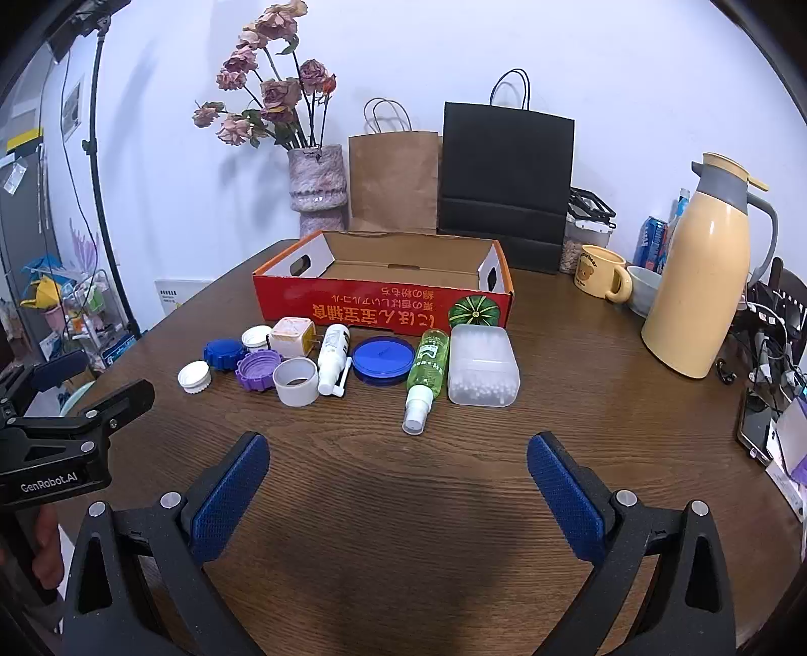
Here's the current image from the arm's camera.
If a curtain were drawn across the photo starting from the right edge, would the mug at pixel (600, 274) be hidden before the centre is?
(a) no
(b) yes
(b) yes
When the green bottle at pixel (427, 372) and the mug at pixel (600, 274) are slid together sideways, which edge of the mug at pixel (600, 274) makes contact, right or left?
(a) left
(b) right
(a) left
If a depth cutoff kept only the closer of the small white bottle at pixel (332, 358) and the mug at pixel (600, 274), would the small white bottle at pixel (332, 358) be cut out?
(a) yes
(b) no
(b) no
